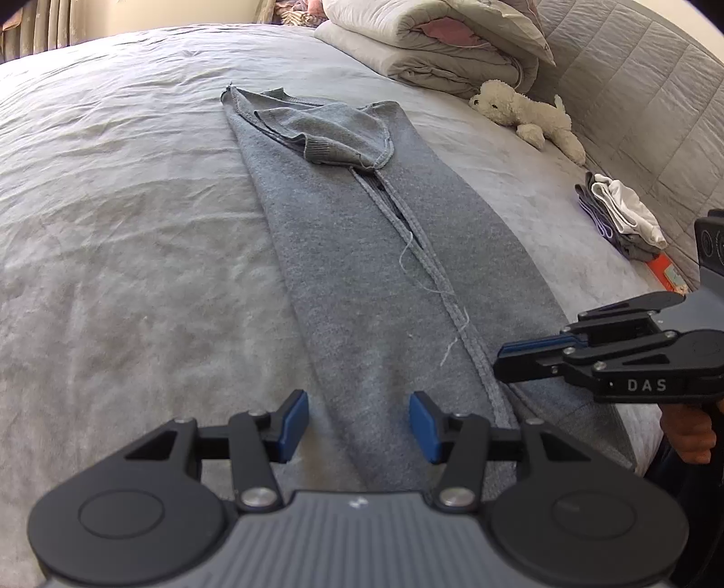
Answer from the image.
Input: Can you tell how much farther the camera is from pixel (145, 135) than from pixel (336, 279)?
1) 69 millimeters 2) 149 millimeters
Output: 1
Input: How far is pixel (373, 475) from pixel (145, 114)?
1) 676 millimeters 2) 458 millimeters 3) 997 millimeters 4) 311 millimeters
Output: 2
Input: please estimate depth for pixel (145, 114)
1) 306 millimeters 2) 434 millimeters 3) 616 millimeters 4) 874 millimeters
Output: 1
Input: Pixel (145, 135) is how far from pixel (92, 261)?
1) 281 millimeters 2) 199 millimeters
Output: 2
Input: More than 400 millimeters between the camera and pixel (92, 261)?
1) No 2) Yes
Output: 1
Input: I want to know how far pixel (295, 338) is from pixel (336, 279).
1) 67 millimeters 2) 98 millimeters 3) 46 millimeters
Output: 3
